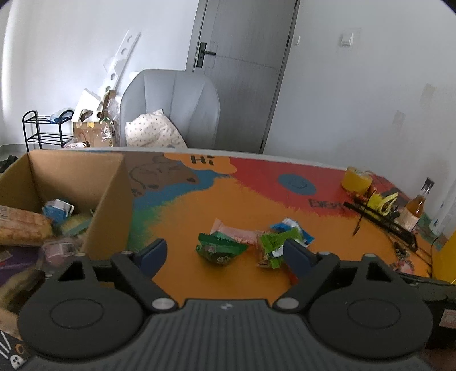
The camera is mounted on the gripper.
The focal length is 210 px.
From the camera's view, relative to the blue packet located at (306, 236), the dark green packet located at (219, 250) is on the left.
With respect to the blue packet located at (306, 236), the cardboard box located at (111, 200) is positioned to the left in the frame.
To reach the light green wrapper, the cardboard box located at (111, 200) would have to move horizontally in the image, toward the right.
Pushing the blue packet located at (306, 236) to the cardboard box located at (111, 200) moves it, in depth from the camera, closer
